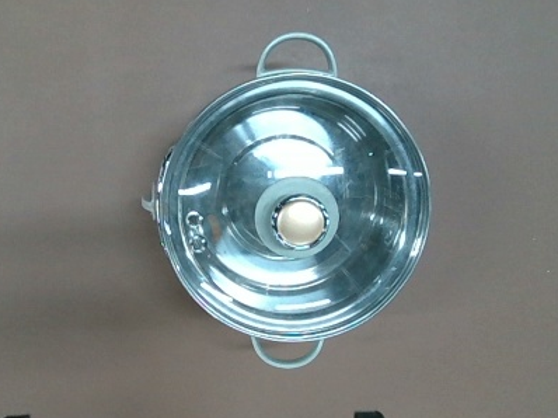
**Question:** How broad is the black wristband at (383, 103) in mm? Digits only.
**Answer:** Can't see any black wristband.

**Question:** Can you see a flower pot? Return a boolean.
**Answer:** False

